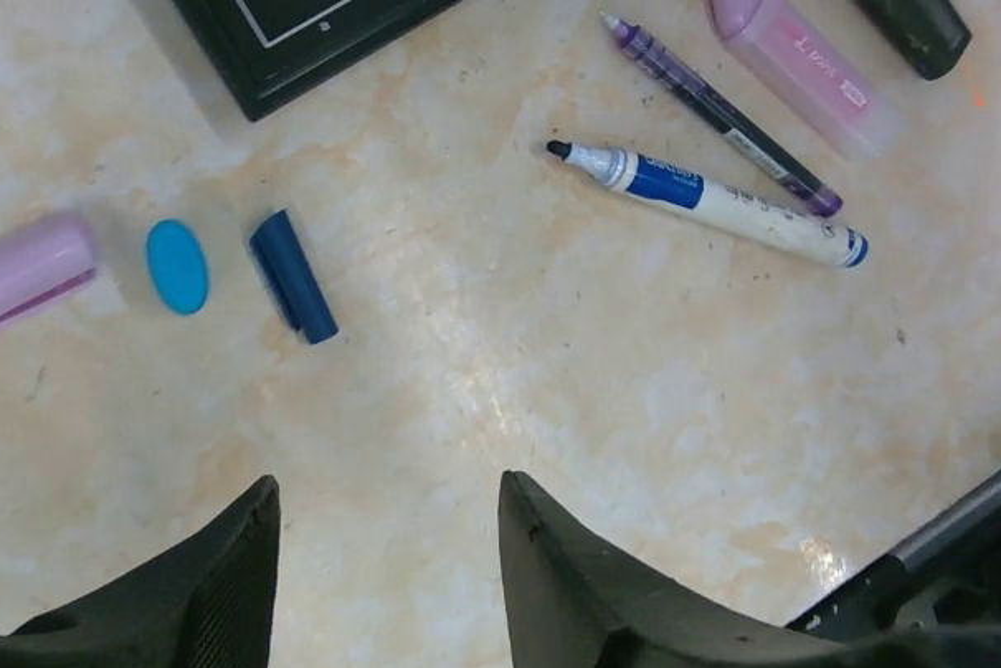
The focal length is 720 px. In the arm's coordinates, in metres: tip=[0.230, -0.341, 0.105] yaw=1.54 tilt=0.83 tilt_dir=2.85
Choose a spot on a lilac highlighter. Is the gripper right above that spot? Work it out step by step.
Lilac highlighter: pixel (775, 42)
Going straight down, the gripper lands at: (318, 435)
Offset right in the picture ≈ 0.164 m
Offset up in the picture ≈ 0.141 m
Picture right, in the arm's axes = (cos(yaw), sin(yaw)) = (cos(1.54), sin(1.54)) = (0.031, 1.000)
Picture up, in the arm's axes = (-sin(yaw), cos(yaw)) = (-1.000, 0.031)
Move = offset right × picture right + offset up × picture up = 0.164 × (0.031, 1.000) + 0.141 × (-1.000, 0.031) = (-0.136, 0.168) m
New position = tip + move = (0.230, -0.341) + (-0.136, 0.168) = (0.094, -0.173) m
Distance to move = √((-0.136)² + 0.168²) = 0.216 m
Lined up (within 0.02 m)? 0.216 ≥ 0.02, so no
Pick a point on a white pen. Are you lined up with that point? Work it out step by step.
White pen: pixel (658, 182)
Going straight down, the gripper lands at: (318, 435)
Offset right in the picture ≈ 0.116 m
Offset up in the picture ≈ 0.088 m
Picture right, in the arm's axes = (cos(yaw), sin(yaw)) = (cos(1.54), sin(1.54)) = (0.031, 1.000)
Picture up, in the arm's axes = (-sin(yaw), cos(yaw)) = (-1.000, 0.031)
Move = offset right × picture right + offset up × picture up = 0.116 × (0.031, 1.000) + 0.088 × (-1.000, 0.031) = (-0.084, 0.119) m
New position = tip + move = (0.230, -0.341) + (-0.084, 0.119) = (0.146, -0.222) m
Distance to move = √((-0.084)² + 0.119²) = 0.146 m
Lined up (within 0.02 m)? 0.146 ≥ 0.02, so no
